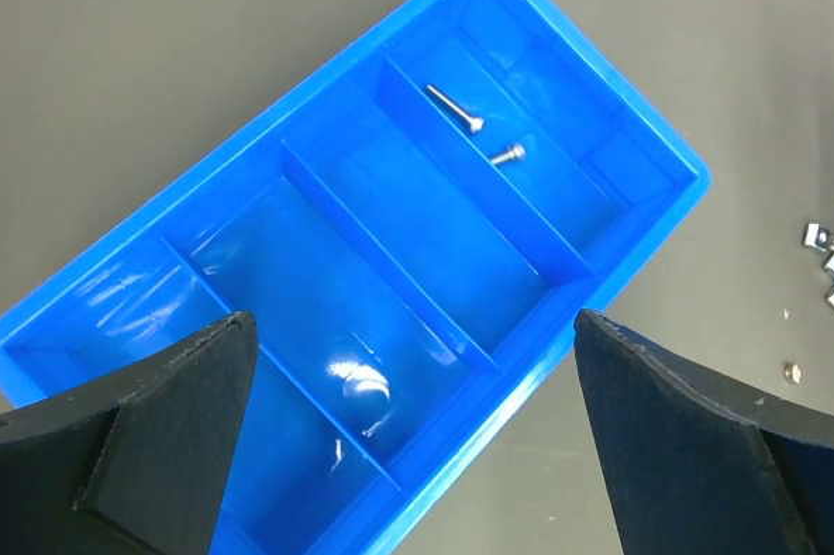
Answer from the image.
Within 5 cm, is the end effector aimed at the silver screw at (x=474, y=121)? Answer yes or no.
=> No
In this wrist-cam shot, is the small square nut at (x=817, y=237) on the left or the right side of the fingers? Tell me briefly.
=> The small square nut at (x=817, y=237)? right.
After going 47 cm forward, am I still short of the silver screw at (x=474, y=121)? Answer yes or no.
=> No
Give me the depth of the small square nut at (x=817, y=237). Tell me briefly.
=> 43.0 cm or so.
